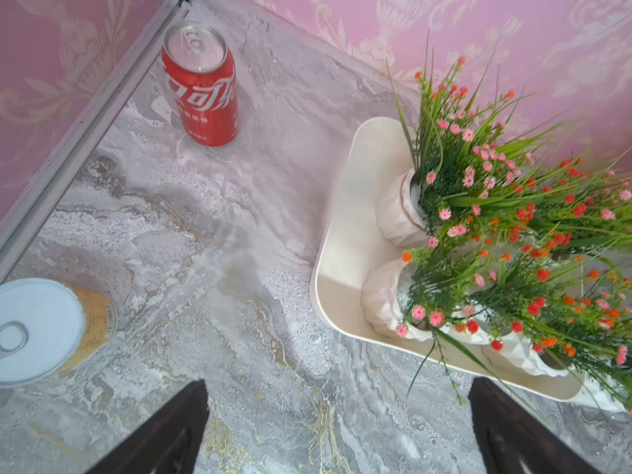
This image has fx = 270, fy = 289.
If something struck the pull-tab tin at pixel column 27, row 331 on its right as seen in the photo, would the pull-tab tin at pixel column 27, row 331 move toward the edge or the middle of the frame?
The edge.

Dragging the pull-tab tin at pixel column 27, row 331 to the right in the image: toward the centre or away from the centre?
Toward the centre.

